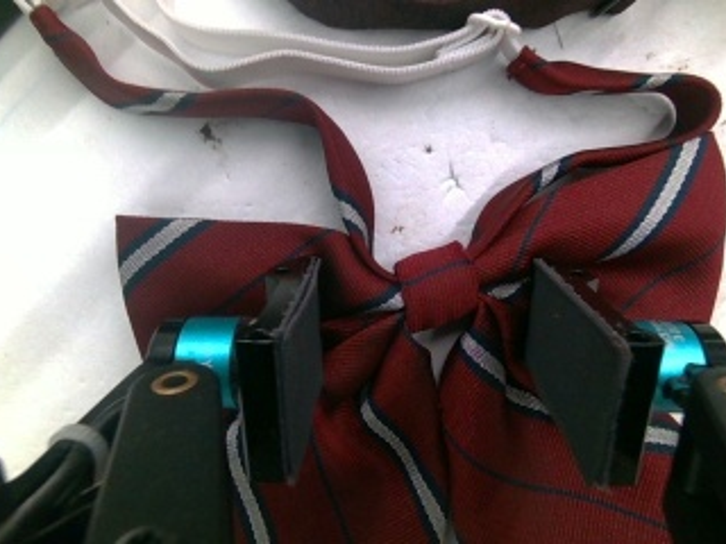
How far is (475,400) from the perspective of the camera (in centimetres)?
10.3

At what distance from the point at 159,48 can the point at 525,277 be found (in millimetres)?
96

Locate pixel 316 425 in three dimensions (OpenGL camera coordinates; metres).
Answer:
(-0.009, -0.030, -0.096)

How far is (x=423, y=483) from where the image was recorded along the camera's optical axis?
0.108 m

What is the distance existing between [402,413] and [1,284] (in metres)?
0.097

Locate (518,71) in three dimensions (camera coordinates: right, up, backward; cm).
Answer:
(3.6, 4.7, -11.2)

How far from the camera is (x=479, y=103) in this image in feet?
0.383

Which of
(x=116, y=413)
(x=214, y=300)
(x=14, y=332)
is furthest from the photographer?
(x=14, y=332)

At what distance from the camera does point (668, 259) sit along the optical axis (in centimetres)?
9.2

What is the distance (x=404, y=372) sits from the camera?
0.102 m

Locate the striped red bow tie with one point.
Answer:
(529,261)

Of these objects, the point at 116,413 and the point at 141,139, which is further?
the point at 141,139

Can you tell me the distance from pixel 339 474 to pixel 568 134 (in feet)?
0.309

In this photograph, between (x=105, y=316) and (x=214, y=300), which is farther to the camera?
(x=105, y=316)

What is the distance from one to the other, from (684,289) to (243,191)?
0.315 feet

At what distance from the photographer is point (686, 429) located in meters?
0.062

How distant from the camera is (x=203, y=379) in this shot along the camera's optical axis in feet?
0.208

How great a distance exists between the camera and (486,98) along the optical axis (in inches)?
4.59
